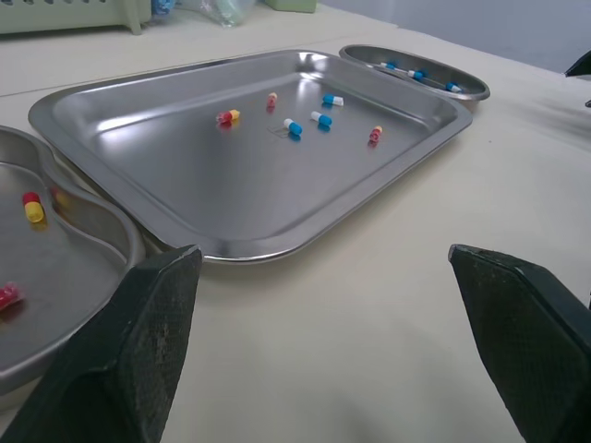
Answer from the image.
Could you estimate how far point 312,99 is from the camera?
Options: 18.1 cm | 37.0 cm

37.0 cm

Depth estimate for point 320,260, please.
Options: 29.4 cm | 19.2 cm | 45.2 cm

19.2 cm

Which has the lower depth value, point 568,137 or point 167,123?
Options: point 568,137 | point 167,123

point 167,123

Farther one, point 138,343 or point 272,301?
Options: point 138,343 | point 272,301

point 272,301

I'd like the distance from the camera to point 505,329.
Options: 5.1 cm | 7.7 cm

7.7 cm

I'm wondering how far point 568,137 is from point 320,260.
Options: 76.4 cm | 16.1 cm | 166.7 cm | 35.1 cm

35.1 cm

